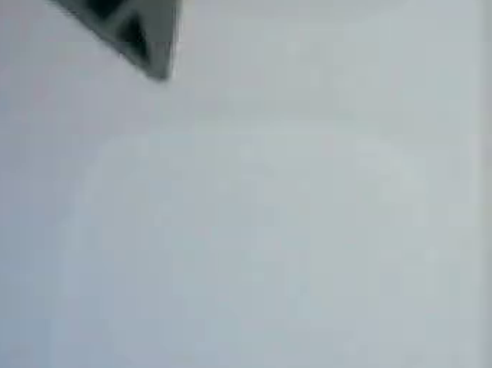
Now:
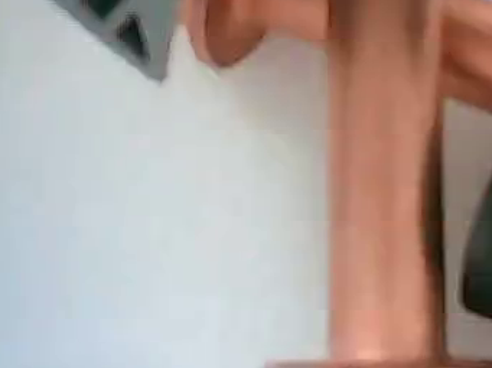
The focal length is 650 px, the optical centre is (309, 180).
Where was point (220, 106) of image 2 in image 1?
out of view
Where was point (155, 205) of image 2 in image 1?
out of view
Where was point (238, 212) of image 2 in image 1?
out of view
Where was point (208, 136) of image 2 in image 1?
out of view
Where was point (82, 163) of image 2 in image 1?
out of view
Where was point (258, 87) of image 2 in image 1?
out of view
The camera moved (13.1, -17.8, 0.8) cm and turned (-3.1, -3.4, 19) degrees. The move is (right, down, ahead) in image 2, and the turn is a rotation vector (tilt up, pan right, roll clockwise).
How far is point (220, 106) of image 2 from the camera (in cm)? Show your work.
Same point in image 1: out of view, so can't triangulate
Estimated depth ≈ 14.8 cm
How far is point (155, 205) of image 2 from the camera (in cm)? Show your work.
Same point in image 1: out of view, so can't triangulate
Estimated depth ≈ 15.5 cm
